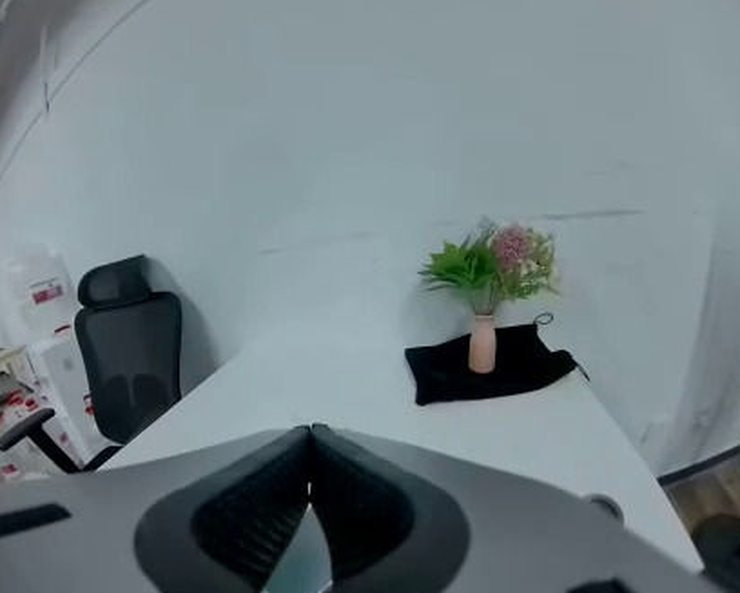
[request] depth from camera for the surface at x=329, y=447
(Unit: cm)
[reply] 9.2
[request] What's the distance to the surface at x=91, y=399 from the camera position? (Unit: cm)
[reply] 67.7
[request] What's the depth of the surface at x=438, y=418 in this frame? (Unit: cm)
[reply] 46.5
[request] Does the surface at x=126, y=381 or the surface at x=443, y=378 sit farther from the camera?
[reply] surface at x=126, y=381
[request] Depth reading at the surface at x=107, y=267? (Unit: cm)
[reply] 71.7
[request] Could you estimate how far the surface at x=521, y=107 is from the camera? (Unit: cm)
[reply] 52.2
